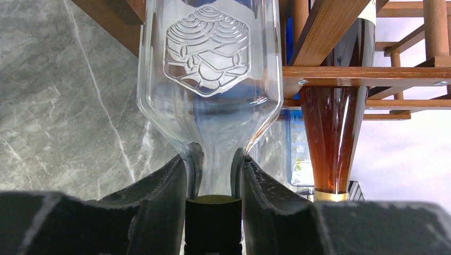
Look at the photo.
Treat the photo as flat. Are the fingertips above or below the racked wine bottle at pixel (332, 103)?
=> below
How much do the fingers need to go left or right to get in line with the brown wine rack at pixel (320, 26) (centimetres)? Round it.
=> 5 cm right
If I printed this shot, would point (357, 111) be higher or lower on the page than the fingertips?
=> higher
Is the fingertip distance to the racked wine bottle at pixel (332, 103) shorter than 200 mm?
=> yes
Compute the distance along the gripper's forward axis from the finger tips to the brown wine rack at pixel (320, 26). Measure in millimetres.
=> roughly 29 mm
